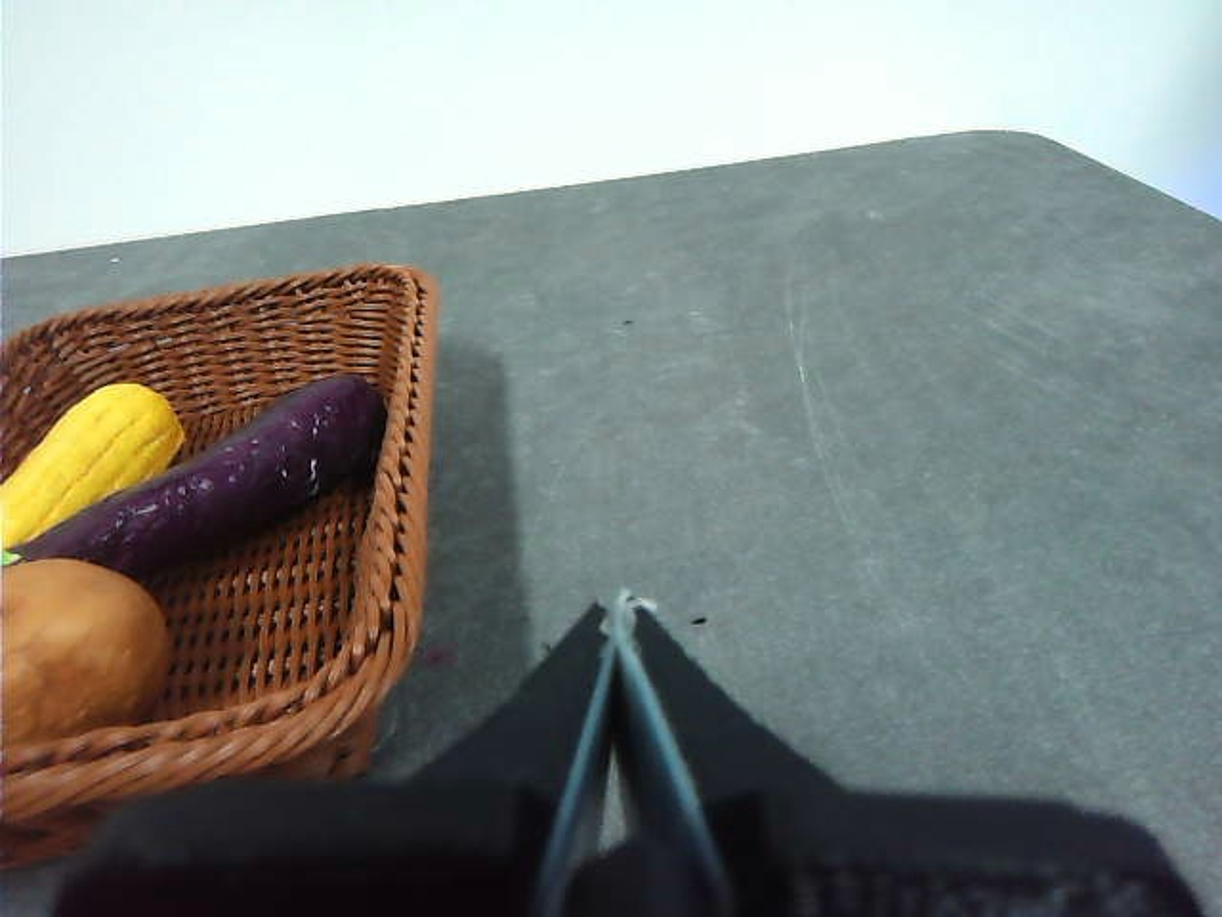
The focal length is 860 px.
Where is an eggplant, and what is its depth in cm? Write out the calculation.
Pixel: (312, 438)
Edges: (190, 461), (232, 540)
Apparent size = sqrt((232 - 190)**2 + (540 - 461)**2) = 89 px
Real size ~ 3.1 cm
Depth = focal length * real size / apparent size = 860 * 3.1 / 89 = 30.0 cm
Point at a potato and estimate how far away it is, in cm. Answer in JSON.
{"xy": [86, 639], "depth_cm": 22.5}
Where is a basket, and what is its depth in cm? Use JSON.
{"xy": [294, 625], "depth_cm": 29.1}
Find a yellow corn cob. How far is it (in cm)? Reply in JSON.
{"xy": [117, 438], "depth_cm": 33.0}
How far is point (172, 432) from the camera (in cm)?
35.4
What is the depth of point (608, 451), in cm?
38.2
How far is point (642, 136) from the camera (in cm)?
70.0
